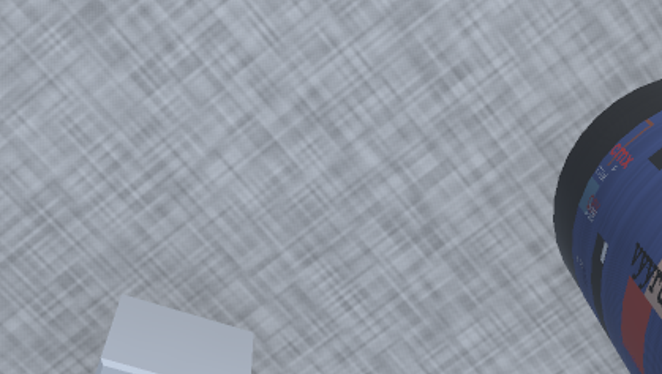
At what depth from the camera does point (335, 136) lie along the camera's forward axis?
19.8 cm

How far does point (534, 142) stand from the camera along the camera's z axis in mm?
200

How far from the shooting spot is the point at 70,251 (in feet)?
0.669

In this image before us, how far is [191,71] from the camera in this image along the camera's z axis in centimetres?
19.3

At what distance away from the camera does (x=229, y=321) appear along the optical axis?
0.210 meters

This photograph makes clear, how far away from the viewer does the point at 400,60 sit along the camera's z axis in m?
0.194

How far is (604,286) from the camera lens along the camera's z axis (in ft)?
0.563
